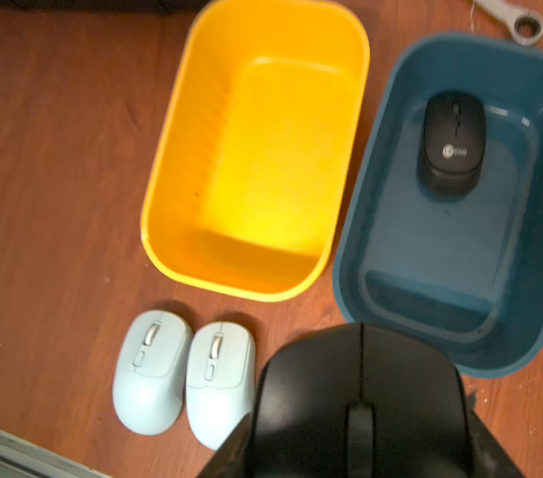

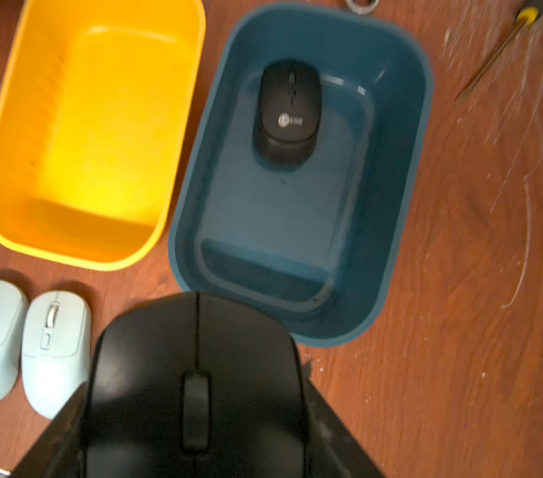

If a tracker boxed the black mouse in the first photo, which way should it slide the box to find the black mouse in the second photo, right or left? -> Left.
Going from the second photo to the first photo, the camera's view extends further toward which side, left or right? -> Left.
